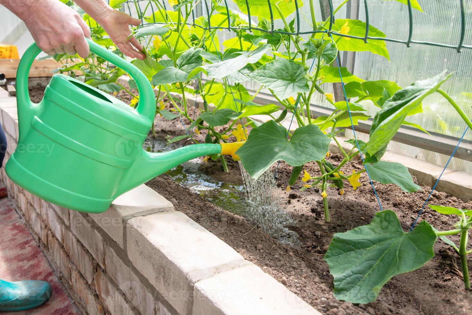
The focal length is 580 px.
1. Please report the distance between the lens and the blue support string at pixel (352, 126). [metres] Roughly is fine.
1.4
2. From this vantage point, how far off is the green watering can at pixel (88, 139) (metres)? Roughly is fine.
1.3
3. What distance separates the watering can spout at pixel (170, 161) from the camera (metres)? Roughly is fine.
1.5
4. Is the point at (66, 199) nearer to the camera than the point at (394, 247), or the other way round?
point at (394, 247)
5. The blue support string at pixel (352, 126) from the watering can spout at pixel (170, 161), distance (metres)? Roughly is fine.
0.5
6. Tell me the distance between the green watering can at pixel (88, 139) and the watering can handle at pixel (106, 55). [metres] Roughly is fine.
0.2
